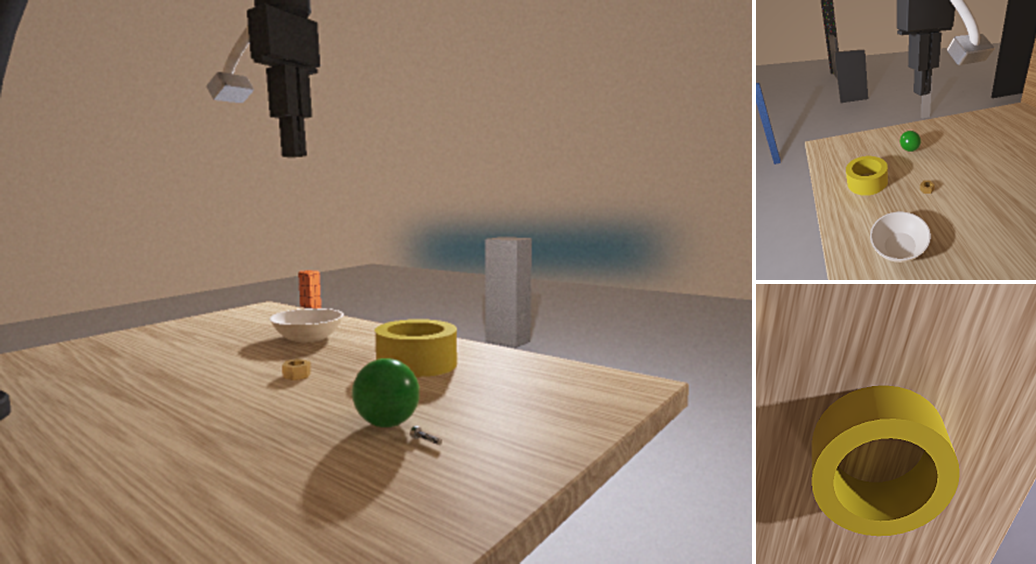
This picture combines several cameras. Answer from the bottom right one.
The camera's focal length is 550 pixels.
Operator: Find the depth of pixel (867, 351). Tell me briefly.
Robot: From where the picture was taken, pixel (867, 351) is about 39.7 cm away.
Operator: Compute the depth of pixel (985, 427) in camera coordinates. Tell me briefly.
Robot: Along the camera's viewing axis, pixel (985, 427) is 44.6 cm out.
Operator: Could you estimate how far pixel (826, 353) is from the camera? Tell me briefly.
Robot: From the lens, pixel (826, 353) is about 39.3 cm away.
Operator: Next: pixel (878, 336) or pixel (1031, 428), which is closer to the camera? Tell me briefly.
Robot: Of pixel (878, 336) and pixel (1031, 428), the lower depth value goes to pixel (878, 336).
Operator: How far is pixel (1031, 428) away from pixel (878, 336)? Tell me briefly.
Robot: In the real scene, pixel (1031, 428) and pixel (878, 336) are separated by 14.9 cm, point to point.
